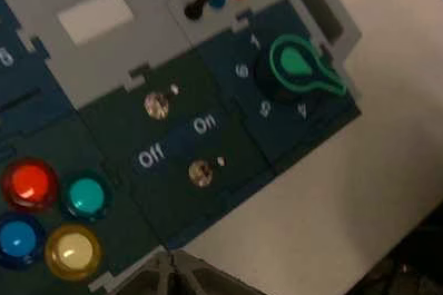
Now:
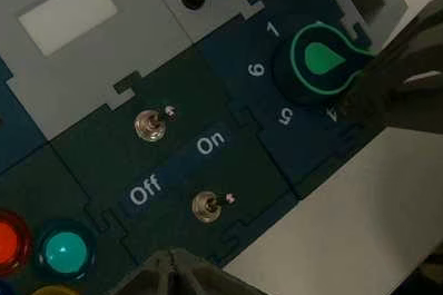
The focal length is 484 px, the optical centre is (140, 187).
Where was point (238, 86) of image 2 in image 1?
[227, 82]
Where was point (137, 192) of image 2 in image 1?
[145, 156]
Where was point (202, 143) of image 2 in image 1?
[197, 123]
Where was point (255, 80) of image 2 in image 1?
[241, 79]
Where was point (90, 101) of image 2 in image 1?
[110, 82]
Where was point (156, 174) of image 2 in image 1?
[160, 143]
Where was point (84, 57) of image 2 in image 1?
[106, 48]
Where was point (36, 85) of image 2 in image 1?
[68, 66]
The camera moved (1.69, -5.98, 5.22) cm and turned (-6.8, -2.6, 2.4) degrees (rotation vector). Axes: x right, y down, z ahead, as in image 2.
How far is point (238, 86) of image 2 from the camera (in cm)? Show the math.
Same point in image 1: (227, 82)
Lens distortion: small
With the camera's turn undone = (227, 82) rotated by (6.8, 2.6, -2.4) degrees = (247, 14)
Shift in y = 14 - 86 = -72 px
Pixels from centre = 14 - 187 = -173 px
Depth = (focal length · move down - pixels from centre · move ahead) / shift = (484 · (-5.98) - (-173) · 5.22) / (-72) = (-2894.32 - (-903.06)) / (-72) = -1991.26 / (-72) = 27.7 cm
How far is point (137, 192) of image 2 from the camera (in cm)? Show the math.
Same point in image 1: (145, 156)
Lens distortion: small
With the camera's turn undone = (145, 156) rotated by (6.8, 2.6, -2.4) degrees = (165, 97)
Shift in y = 97 - 192 = -95 px
Pixels from centre = 97 - 187 = -90 px
Depth = (focal length · move down - pixels from centre · move ahead) / shift = (484 · (-5.98) - (-90) · 5.22) / (-95) = (-2894.32 - (-469.8)) / (-95) = -2424.52 / (-95) = 25.5 cm
